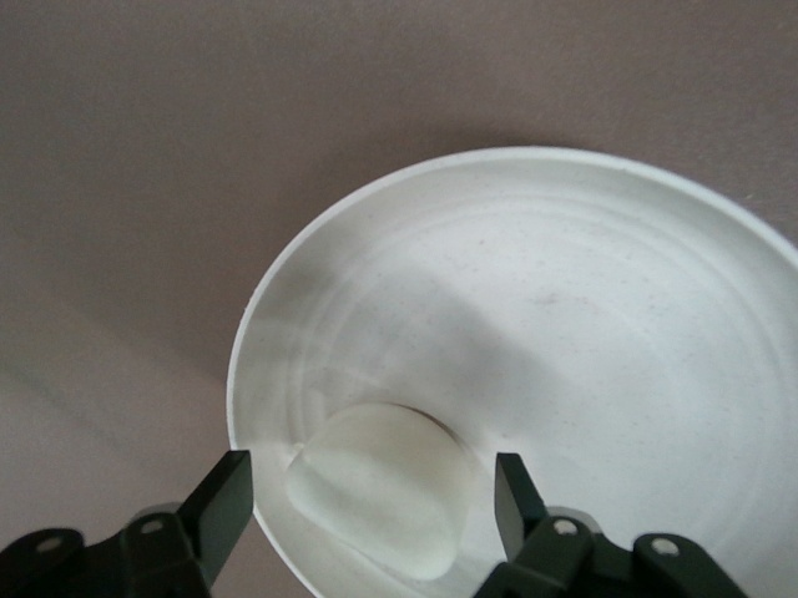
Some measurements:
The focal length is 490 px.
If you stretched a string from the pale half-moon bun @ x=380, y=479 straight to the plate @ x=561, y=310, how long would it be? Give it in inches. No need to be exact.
roughly 3 inches

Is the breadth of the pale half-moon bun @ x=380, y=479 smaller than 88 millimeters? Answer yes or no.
yes

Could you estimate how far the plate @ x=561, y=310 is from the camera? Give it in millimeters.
roughly 155 millimeters

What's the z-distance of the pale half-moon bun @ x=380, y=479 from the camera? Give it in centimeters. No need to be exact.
roughly 16 centimeters

